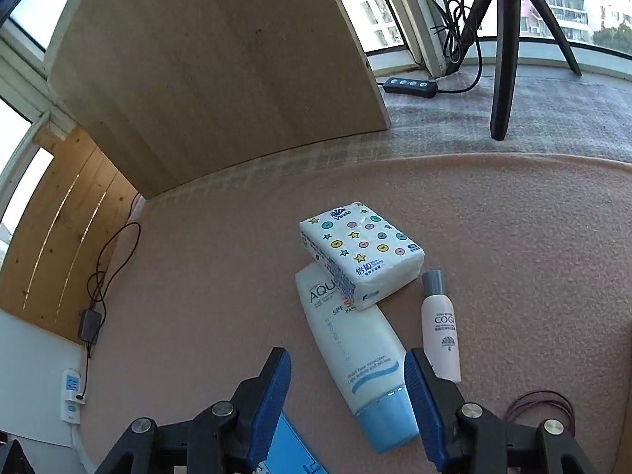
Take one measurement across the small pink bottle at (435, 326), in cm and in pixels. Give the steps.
Actual span: about 1.9 cm
Edges: (422, 328), (455, 325)
Span in the image = sqrt((455 - 422)^2 + (328 - 325)^2) = 33 px
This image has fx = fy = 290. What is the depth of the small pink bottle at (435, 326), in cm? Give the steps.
Depth = focal length * actual span / span in the image = 290 * 1.9 / 33 = 16.7 cm
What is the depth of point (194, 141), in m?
0.325
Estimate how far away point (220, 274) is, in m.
0.275
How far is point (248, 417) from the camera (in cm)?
7.2
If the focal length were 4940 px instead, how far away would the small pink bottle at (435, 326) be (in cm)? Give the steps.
Depth = focal length * actual span / span in the image = 4940 * 1.9 / 33 = 284.4 cm
